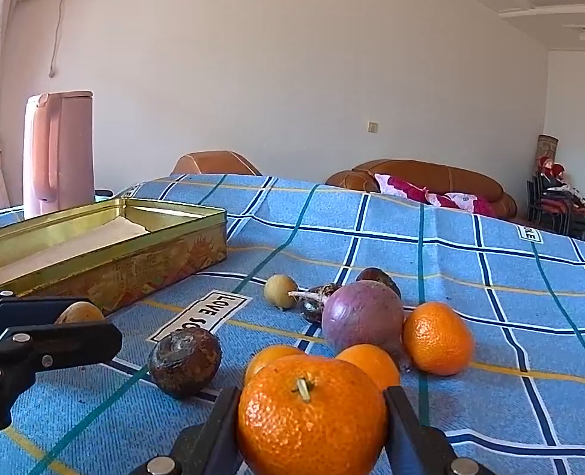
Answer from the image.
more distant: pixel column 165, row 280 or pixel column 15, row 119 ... pixel column 15, row 119
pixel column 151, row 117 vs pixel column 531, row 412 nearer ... pixel column 531, row 412
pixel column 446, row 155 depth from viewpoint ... 129.9 in
